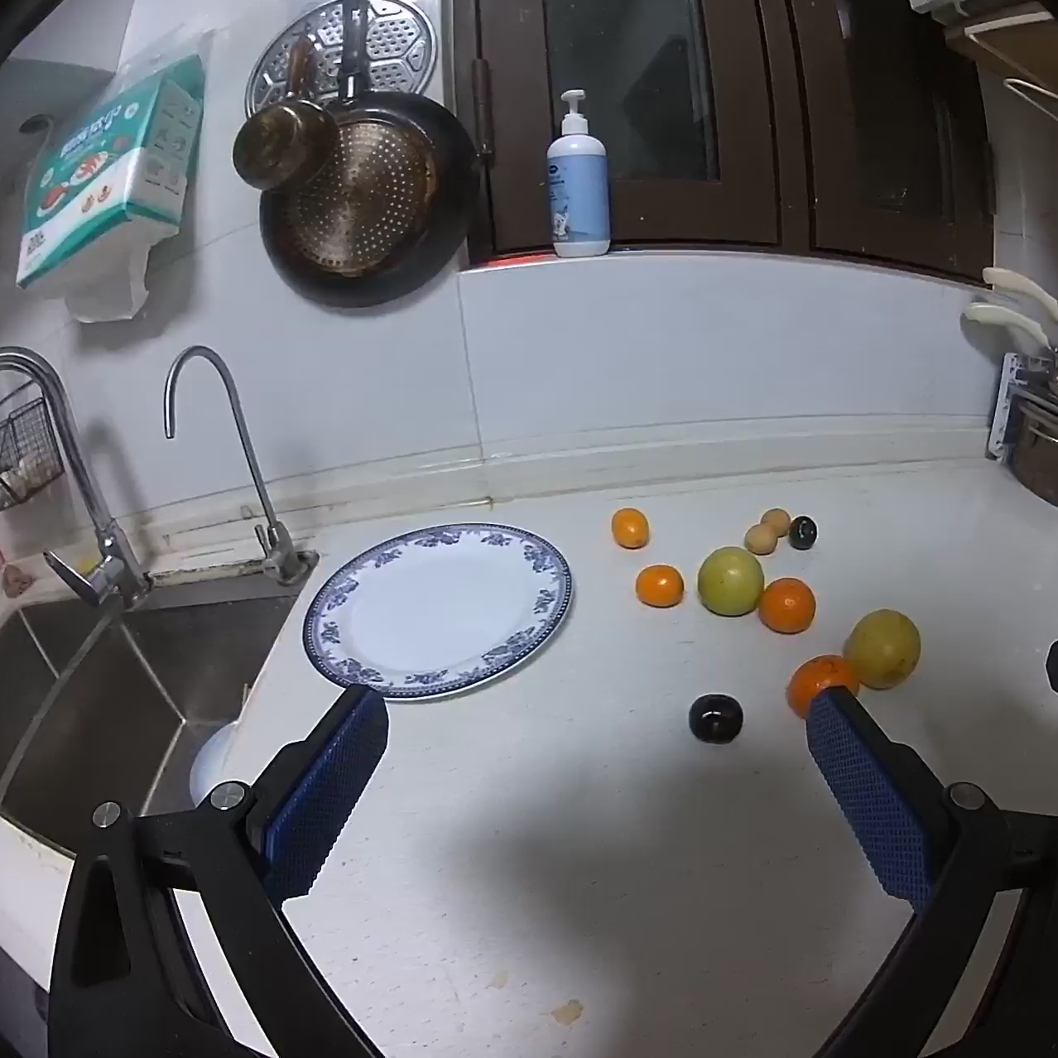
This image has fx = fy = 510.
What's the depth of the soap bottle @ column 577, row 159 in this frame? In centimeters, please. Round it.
Roughly 39 cm
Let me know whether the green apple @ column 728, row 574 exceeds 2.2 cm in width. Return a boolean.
True
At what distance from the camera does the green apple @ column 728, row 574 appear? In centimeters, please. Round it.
Roughly 34 cm
